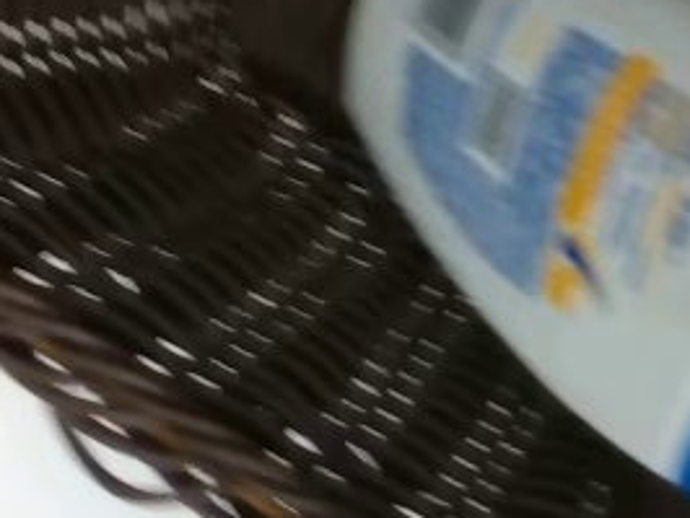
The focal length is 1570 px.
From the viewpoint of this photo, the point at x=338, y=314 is 28.1 cm away.
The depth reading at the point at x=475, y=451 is 26.4 cm.
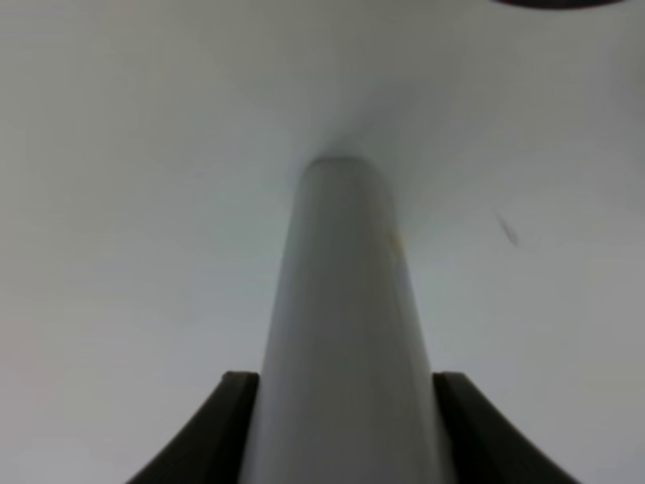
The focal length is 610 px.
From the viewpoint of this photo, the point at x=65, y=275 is 23.4 cm away.
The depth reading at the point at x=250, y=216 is 21.6 cm.
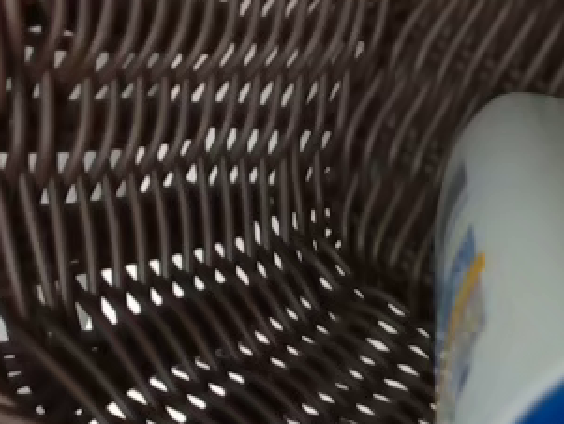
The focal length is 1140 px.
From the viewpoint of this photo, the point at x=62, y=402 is 20.9 cm away.
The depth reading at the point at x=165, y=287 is 22.9 cm.
